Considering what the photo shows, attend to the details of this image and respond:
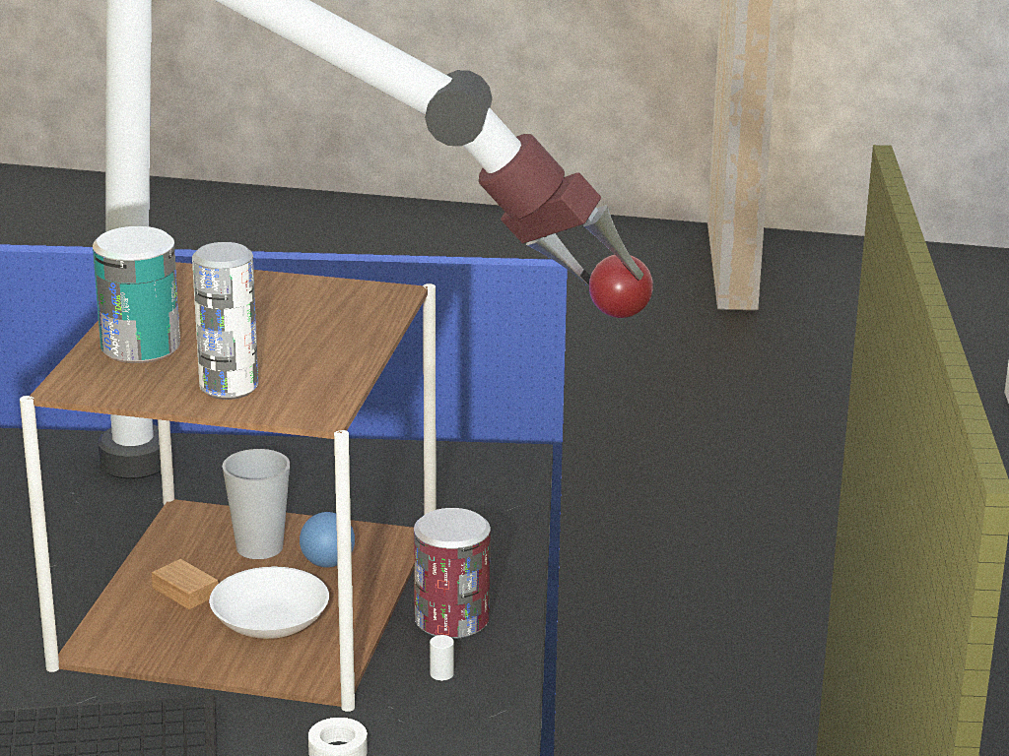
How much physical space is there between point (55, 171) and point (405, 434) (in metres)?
2.676

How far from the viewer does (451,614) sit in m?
2.085

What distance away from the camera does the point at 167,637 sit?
2.087m

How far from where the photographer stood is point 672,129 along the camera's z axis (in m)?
4.770

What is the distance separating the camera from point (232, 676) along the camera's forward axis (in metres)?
2.028

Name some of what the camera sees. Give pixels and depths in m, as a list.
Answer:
- ball (321, 539): 2.173 m
- can (136, 294): 1.954 m

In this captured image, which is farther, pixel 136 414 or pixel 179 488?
pixel 179 488

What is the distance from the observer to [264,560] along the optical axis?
7.276 feet

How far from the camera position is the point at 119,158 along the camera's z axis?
7.305 ft

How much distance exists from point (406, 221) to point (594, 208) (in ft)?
8.812

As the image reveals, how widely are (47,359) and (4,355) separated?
0.053 meters

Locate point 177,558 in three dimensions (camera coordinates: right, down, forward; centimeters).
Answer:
(-33.7, 18.7, 221.9)

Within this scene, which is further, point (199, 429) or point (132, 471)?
point (199, 429)

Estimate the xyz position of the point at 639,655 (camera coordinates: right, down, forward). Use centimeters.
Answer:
(20.5, 42.3, 327.9)

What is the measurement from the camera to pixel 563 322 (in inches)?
101.15

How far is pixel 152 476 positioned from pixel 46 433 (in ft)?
0.554

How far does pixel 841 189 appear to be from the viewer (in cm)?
475.4

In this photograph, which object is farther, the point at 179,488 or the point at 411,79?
the point at 179,488
